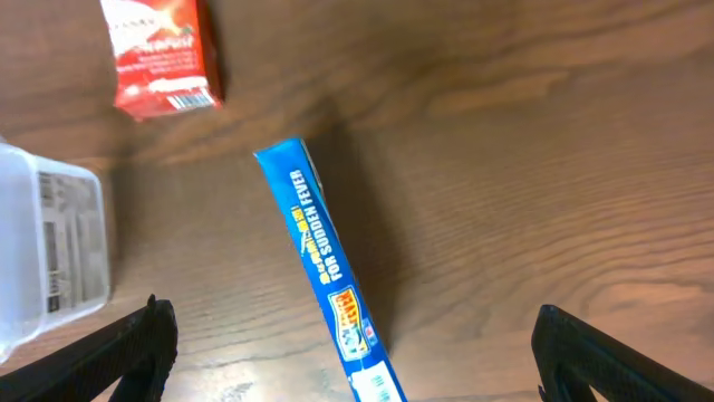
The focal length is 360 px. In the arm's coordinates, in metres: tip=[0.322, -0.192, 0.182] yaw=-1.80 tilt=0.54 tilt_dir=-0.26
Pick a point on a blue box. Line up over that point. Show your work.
Blue box: pixel (325, 268)
Where the gripper would land: (351, 288)
Offset right in the picture ≈ -0.014 m
Offset up in the picture ≈ 0.010 m
Picture right, in the arm's axes = (cos(yaw), sin(yaw)) = (cos(-1.80), sin(-1.80)) = (-0.227, -0.974)
Picture up, in the arm's axes = (-sin(yaw), cos(yaw)) = (0.974, -0.227)
Move = offset right × picture right + offset up × picture up = -0.014 × (-0.227, -0.974) + 0.010 × (0.974, -0.227) = (0.013, 0.011) m
New position = tip + move = (0.322, -0.192) + (0.013, 0.011) = (0.335, -0.181) m
Length of the move = √(0.013² + 0.011²) = 0.017 m
Lined up before the move (within 0.02 m)? 0.017 < 0.02, so yes
